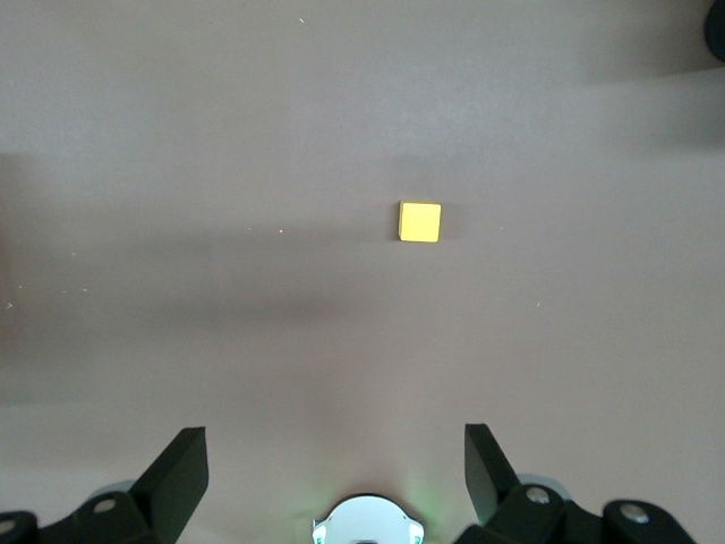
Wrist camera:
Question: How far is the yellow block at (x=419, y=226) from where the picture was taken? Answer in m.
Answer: 0.575

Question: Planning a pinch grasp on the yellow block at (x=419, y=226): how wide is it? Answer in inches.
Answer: 2.0

